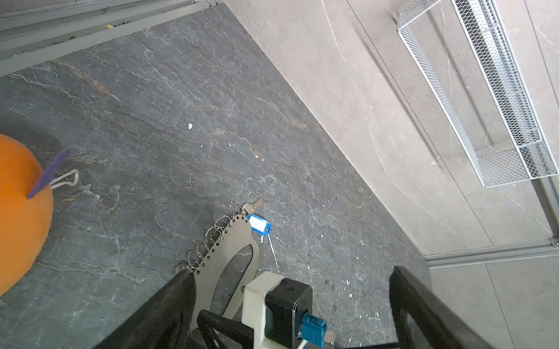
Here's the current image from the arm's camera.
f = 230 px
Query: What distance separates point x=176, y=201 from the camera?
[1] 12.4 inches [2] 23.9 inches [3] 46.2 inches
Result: [1] 12.4 inches
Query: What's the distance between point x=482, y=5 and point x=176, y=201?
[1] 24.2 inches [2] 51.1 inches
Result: [1] 24.2 inches
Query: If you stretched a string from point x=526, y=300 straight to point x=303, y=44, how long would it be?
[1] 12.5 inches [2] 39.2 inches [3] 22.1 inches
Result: [2] 39.2 inches
